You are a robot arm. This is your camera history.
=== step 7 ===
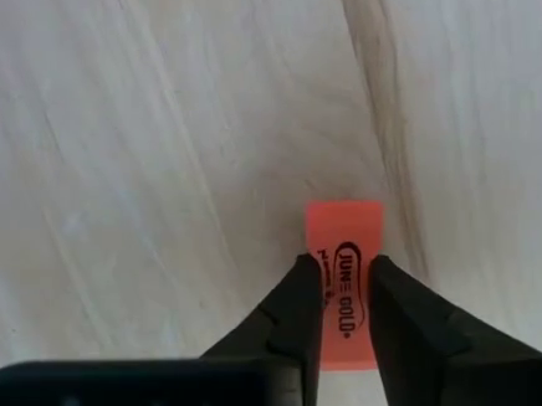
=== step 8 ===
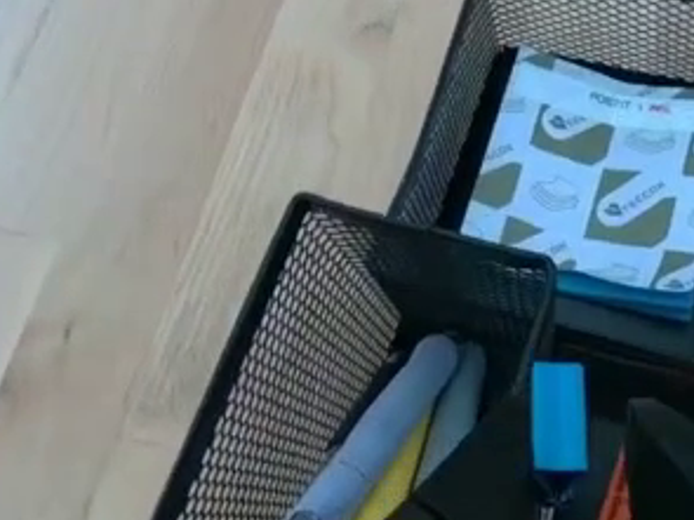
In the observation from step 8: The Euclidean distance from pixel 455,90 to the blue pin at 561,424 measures 14.7 centimeters.
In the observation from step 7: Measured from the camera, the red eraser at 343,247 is 10.0 centimeters away.
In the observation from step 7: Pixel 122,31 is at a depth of 9.6 centimeters.
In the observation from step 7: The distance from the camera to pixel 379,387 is 11.3 centimeters.
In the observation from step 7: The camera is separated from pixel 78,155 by 10.4 centimeters.
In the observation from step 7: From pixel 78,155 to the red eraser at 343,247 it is 7.0 centimeters.
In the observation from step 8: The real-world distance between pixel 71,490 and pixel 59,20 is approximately 18.4 centimeters.
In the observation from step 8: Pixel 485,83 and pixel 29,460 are 19.0 centimeters apart.
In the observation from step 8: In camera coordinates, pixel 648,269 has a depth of 21.1 centimeters.
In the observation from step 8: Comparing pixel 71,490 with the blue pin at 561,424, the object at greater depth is pixel 71,490.
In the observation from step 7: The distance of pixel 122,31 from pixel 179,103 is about 2.1 centimeters.
